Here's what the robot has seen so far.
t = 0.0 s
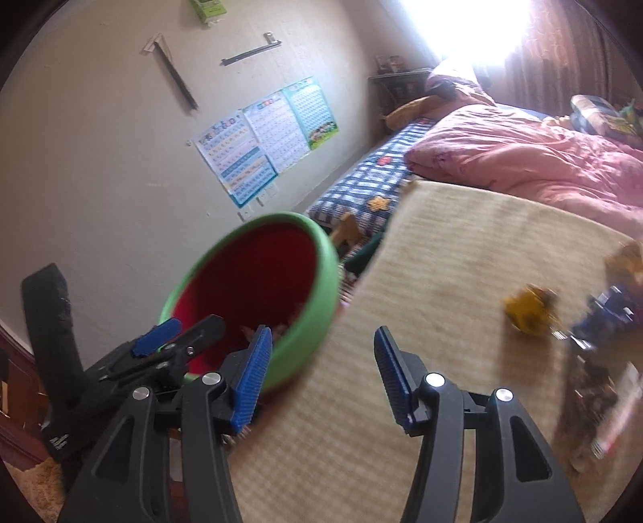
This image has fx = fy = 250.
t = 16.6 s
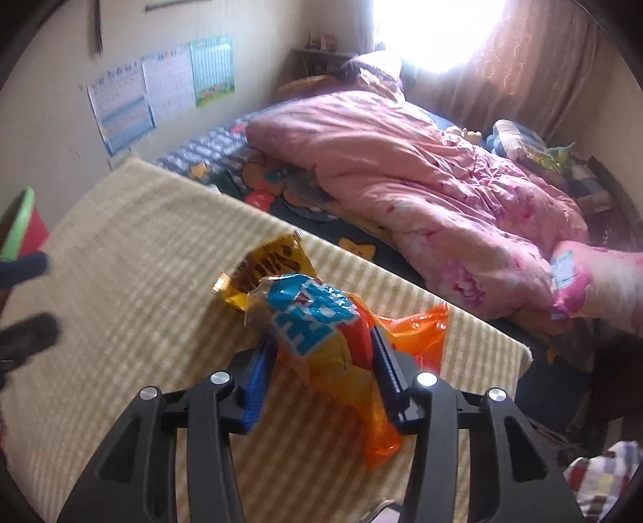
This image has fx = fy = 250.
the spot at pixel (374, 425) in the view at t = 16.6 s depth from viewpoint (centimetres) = 9.9
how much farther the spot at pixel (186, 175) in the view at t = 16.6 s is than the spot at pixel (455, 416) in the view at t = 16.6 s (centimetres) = 66.9
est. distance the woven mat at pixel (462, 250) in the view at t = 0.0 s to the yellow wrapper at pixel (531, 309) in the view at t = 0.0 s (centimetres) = 11.2
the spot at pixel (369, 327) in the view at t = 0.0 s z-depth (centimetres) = 23.0
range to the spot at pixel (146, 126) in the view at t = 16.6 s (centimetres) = 115.0
